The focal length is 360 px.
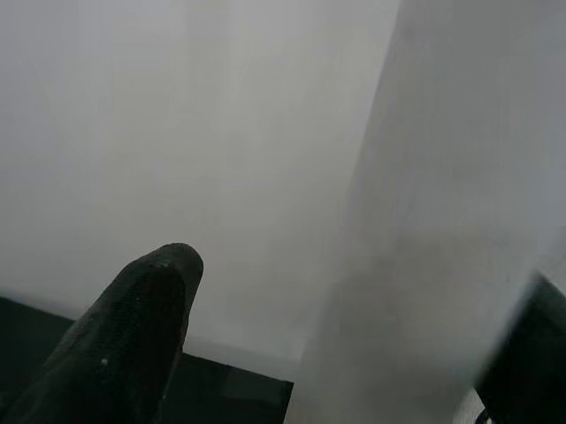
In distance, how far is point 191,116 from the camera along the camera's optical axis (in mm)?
339

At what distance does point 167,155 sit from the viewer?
359mm

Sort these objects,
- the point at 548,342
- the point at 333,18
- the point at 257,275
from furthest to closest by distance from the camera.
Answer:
the point at 257,275, the point at 333,18, the point at 548,342

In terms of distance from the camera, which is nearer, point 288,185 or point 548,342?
point 548,342

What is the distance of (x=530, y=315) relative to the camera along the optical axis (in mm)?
70

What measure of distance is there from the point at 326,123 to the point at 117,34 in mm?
201

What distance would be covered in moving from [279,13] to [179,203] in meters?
0.207

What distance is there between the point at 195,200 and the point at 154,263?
303mm

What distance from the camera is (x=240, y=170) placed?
1.166 feet

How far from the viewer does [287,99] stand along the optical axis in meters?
0.320

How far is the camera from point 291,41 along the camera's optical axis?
29.8 cm

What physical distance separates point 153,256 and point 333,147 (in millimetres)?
264

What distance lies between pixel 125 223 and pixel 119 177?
0.055 m

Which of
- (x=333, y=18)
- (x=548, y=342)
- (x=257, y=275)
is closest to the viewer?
(x=548, y=342)

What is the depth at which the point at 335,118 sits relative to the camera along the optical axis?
1.044 feet

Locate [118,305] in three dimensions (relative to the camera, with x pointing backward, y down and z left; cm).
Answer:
(-6.8, 1.8, 3.2)

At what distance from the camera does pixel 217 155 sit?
1.154ft

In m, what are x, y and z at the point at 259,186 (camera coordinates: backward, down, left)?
(-0.360, -0.025, 0.028)

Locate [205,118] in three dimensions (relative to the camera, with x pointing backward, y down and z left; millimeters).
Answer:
(-338, -87, 78)

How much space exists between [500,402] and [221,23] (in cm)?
31.6

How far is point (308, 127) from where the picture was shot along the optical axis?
0.327 meters

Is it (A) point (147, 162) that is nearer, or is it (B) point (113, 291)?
(B) point (113, 291)
